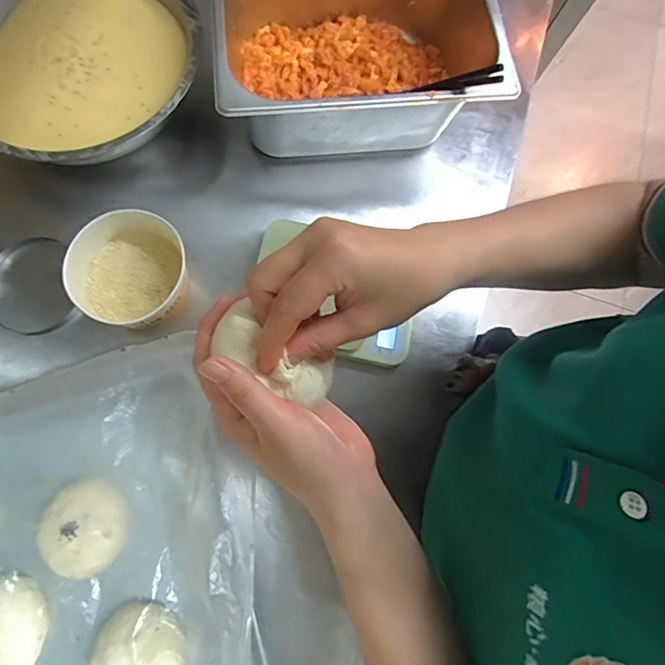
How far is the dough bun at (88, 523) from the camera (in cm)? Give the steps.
Edge pixels: (82, 479), (82, 579)
Actual span ≈ 9.9 cm
Span in pixels = 579 - 479 = 100 px
Focal length ≈ 470 px
Depth = focal length × actual span / span in pixels = 470 × 9.9 / 100 = 46.5 cm
